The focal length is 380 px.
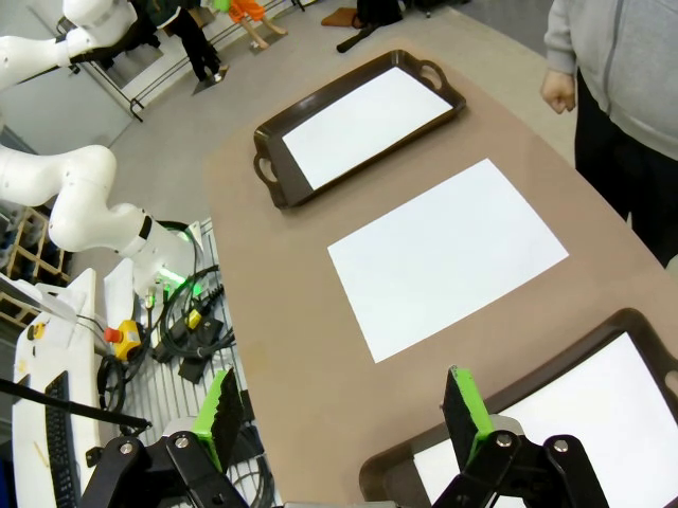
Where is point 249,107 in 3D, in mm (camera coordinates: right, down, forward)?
(-689, -1188, 2641)

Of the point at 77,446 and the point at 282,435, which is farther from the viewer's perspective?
the point at 77,446

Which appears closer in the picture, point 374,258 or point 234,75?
point 374,258

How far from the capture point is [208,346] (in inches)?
29.18

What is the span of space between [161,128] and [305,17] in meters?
1.752

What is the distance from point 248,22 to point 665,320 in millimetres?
3724

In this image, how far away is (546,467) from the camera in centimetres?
8.0

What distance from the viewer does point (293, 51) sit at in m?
2.831

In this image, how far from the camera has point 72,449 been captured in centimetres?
72.8

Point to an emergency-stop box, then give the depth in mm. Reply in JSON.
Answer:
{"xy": [122, 338], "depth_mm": 839}

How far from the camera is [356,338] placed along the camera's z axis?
518 mm

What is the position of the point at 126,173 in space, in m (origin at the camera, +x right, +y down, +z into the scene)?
(-1.991, -0.863, 3.088)

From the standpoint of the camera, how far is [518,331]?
0.433 meters

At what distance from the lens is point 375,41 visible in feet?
8.042

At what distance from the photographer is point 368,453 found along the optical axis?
43.6cm

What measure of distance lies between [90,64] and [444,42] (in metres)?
3.502

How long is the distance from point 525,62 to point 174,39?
3.500 m

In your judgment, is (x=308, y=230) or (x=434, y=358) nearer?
(x=434, y=358)
